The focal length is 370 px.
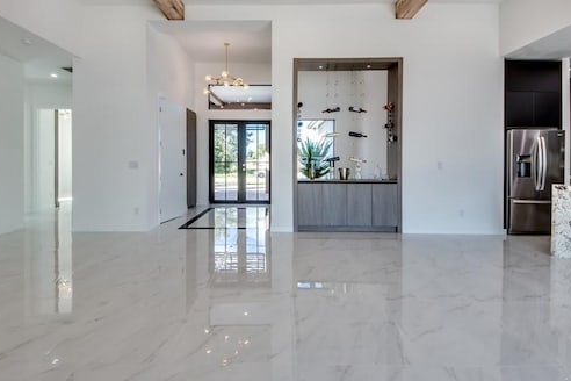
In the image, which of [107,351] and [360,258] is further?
[360,258]

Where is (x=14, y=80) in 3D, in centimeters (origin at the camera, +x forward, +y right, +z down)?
(589, -463, -187)

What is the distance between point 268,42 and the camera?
7.33m

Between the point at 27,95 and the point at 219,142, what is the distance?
4.59 meters

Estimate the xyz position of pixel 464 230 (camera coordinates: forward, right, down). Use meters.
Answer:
(6.12, 2.85, 0.63)

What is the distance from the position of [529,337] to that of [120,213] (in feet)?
18.0

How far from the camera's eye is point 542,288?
362 centimetres

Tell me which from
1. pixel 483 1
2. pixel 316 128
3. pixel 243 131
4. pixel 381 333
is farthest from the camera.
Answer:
pixel 243 131

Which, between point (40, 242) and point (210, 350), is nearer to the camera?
point (210, 350)

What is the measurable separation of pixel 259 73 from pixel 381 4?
3.84 metres

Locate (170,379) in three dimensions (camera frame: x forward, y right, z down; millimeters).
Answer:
(1997, -629, 1017)

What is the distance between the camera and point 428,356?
2.33 m

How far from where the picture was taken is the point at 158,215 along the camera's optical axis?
6407 mm

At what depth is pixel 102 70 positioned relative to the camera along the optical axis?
18.8 feet

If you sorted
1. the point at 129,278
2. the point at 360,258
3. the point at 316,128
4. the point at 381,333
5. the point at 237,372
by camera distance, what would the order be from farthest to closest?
1. the point at 316,128
2. the point at 360,258
3. the point at 129,278
4. the point at 381,333
5. the point at 237,372

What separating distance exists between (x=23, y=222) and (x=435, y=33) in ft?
25.5

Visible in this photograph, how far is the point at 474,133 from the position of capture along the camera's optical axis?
603 cm

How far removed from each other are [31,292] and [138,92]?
3578 mm

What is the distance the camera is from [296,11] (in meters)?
5.74

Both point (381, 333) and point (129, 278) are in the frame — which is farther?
point (129, 278)

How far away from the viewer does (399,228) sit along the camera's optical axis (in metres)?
6.05

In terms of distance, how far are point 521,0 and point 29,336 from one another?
6.99 metres

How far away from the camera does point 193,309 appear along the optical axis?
292cm
